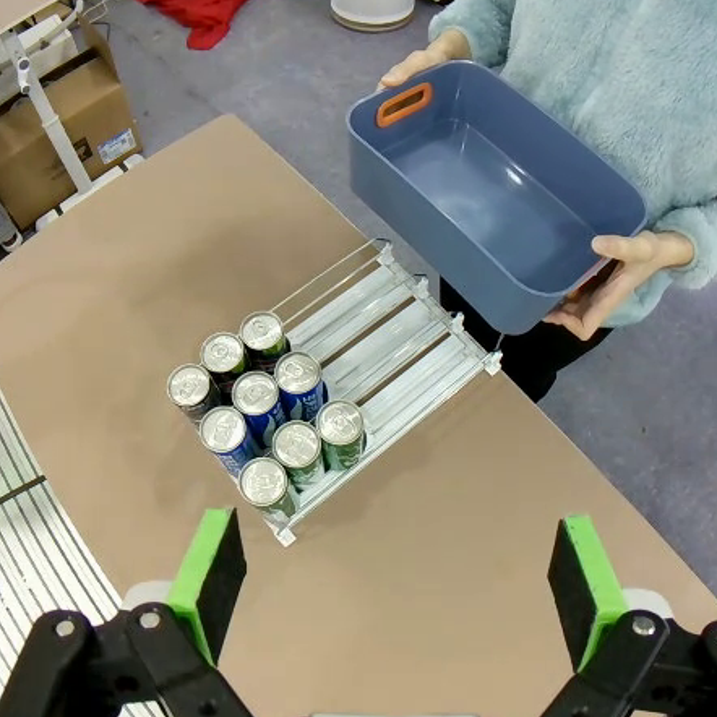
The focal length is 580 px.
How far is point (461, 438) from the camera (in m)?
0.764
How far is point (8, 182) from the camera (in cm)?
166.3
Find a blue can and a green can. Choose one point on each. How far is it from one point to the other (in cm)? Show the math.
Blue can: pixel (297, 373), depth ~ 63.9 cm
Green can: pixel (341, 420), depth ~ 62.1 cm
Difference across the image ~ 7.0 cm
Depth difference = 63.9 - 62.1 = 1.8 cm
Total distance = sqrt(difference across the image**2 + depth difference**2) = sqrt(7.0**2 + 1.8**2) = 7.2 cm
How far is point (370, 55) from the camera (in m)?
2.318
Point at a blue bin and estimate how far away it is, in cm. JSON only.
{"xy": [466, 169], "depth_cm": 67.0}
